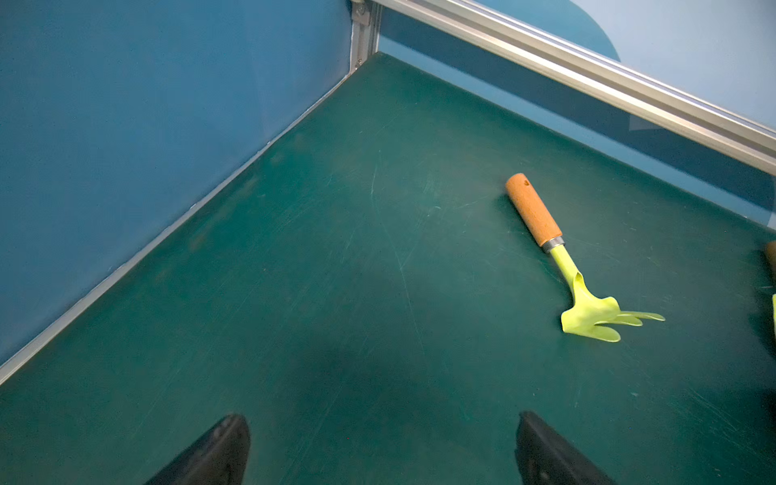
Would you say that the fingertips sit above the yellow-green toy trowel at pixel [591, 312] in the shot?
Nope.

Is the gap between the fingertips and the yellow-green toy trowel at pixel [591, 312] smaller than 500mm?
Yep.

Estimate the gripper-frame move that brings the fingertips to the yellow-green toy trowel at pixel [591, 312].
175mm right, 52mm down, 123mm forward.

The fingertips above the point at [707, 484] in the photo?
Yep.

